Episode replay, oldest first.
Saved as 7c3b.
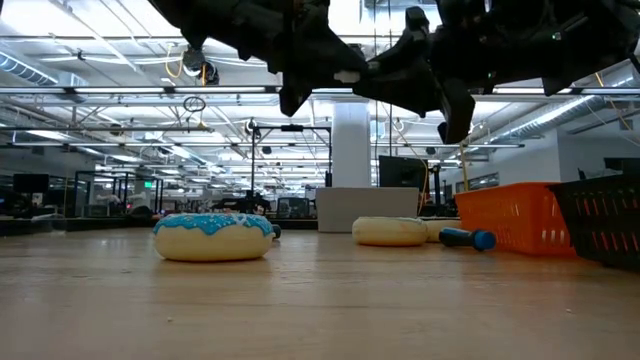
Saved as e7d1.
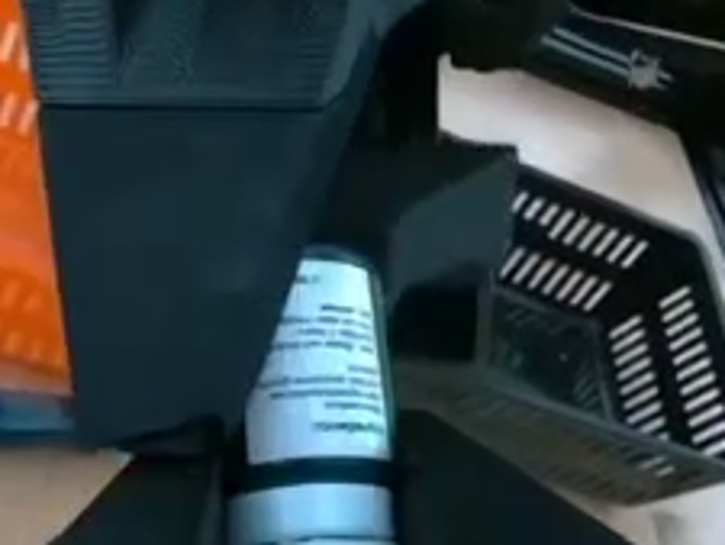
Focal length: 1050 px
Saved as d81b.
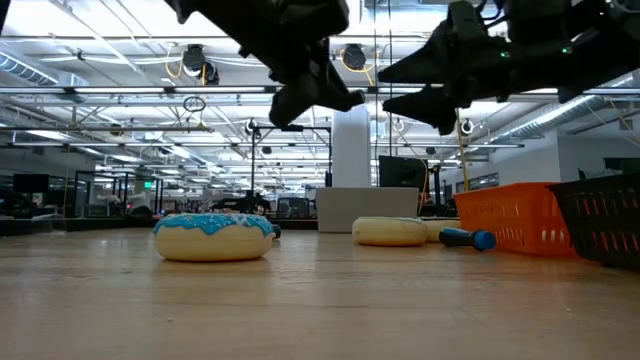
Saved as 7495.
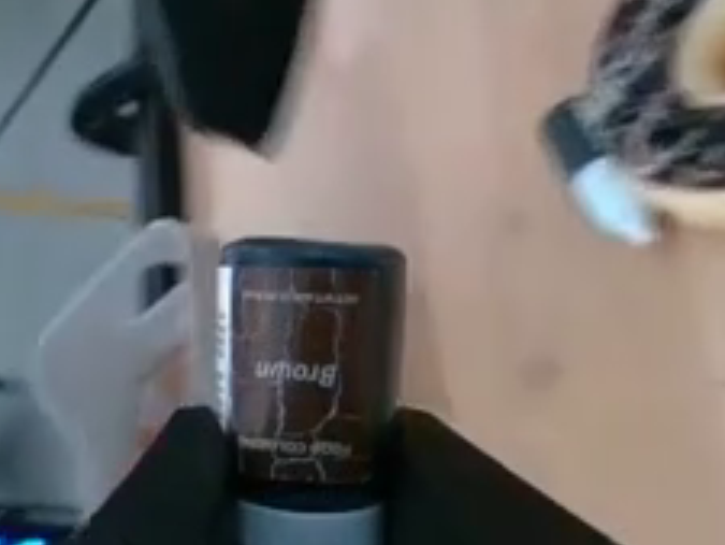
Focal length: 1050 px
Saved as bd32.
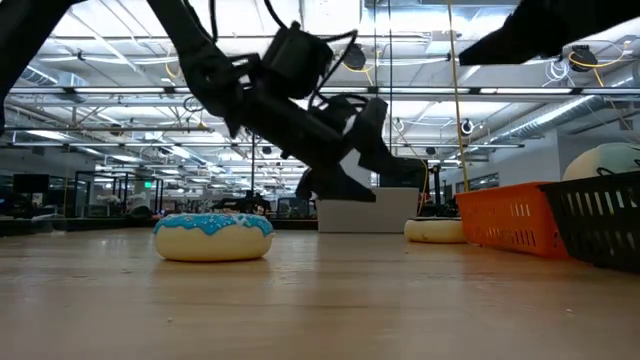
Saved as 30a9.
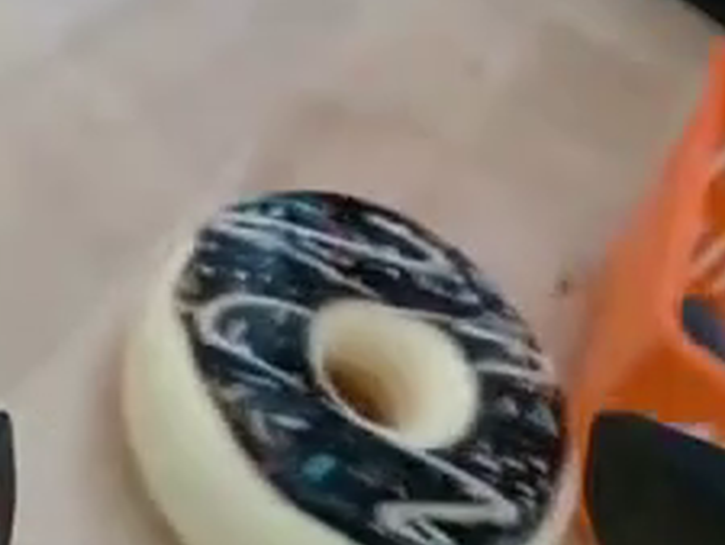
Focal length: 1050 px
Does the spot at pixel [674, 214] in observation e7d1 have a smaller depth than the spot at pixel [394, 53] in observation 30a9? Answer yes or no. No
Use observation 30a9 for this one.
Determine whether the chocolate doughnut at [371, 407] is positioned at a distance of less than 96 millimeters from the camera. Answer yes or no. No
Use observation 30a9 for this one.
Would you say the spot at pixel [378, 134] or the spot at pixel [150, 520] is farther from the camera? The spot at pixel [378, 134]
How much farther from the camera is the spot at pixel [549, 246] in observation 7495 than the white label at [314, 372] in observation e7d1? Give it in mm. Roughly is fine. 228 millimeters
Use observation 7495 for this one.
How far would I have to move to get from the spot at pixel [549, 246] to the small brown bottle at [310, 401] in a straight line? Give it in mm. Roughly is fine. 240 millimeters
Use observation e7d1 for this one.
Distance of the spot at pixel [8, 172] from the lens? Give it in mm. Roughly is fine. 340 millimeters
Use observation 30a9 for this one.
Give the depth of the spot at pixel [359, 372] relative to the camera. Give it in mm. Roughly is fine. 180 millimeters
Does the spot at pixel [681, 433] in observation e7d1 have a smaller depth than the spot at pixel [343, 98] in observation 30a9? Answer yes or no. No
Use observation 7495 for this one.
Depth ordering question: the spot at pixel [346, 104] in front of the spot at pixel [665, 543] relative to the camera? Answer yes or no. No
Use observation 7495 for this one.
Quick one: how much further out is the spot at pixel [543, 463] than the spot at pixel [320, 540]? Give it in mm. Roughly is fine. 219 millimeters
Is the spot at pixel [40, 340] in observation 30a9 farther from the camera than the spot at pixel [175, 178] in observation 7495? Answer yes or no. No
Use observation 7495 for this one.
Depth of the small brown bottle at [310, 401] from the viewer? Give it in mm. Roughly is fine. 99 millimeters
